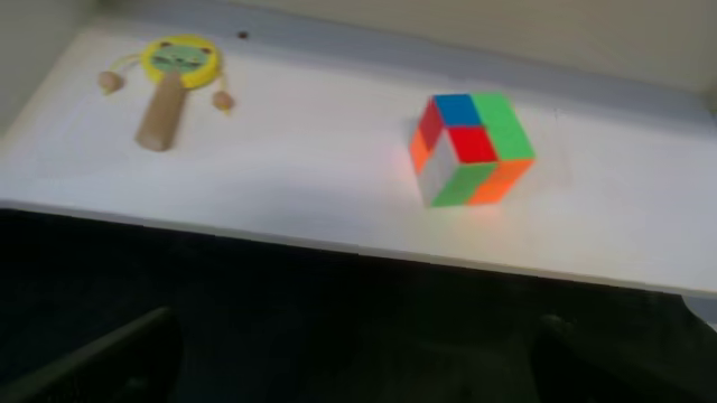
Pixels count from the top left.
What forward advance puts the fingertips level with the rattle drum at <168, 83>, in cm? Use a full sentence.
Along where the gripper points, the separation between its tips and the rattle drum at <168, 83> is 17.3 cm.
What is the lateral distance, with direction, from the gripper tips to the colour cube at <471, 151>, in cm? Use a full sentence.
Lining my fingers up with the colour cube at <471, 151> takes a sideways move of 6.0 cm right.
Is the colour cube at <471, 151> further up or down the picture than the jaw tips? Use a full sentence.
The colour cube at <471, 151> is further up in the picture.
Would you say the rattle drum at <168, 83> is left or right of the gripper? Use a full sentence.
In the photo, the rattle drum at <168, 83> is found to the left of the gripper.
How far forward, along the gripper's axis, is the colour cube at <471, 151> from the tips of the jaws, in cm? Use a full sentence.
Along the tool axis, the colour cube at <471, 151> sits beyond the tool tip by 11.7 cm.
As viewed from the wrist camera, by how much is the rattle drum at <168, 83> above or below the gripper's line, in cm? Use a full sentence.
The tool-frame vertical offset from the gripper line to the rattle drum at <168, 83> comes out to 3.1 cm up.
